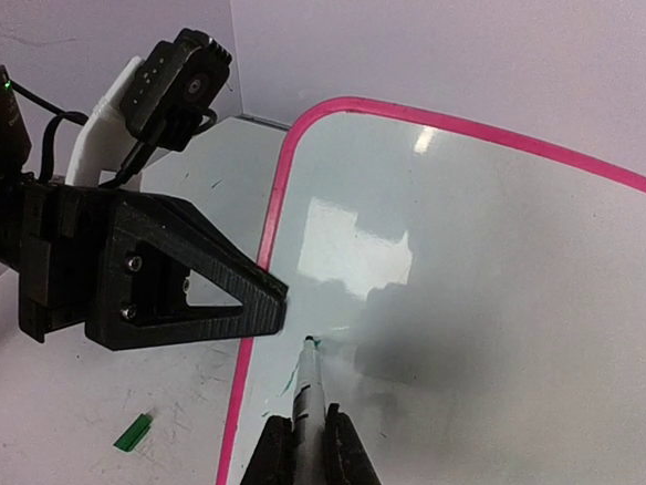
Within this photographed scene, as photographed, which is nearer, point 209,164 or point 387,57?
point 387,57

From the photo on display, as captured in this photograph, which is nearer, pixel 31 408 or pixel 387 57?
pixel 31 408

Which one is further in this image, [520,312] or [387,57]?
[387,57]

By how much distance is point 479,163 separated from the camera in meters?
0.112

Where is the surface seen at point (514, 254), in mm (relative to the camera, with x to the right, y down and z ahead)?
(61, 4, 112)

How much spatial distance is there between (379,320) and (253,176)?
485 millimetres

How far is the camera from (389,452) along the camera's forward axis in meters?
0.128

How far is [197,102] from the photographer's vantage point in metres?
0.159

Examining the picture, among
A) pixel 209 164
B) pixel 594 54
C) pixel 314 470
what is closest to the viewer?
pixel 314 470

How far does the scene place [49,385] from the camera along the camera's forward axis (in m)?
0.311

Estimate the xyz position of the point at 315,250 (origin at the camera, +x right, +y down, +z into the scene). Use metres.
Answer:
(-0.003, 0.003, 0.136)

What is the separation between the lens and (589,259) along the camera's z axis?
0.343 ft

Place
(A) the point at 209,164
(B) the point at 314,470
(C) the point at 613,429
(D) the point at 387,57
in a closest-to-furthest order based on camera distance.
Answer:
(B) the point at 314,470 → (C) the point at 613,429 → (D) the point at 387,57 → (A) the point at 209,164

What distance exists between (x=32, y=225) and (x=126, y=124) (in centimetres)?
5.8

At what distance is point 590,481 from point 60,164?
656 millimetres

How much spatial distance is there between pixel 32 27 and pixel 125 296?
0.495 m

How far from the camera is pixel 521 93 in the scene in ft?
1.473

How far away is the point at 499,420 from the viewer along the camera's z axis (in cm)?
11.8

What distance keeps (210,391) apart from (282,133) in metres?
0.494

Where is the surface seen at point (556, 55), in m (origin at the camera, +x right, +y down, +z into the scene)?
(0.304, -0.238, 0.390)

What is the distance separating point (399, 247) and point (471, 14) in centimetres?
46.0

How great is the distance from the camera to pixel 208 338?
0.466 feet

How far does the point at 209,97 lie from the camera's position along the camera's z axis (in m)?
0.165
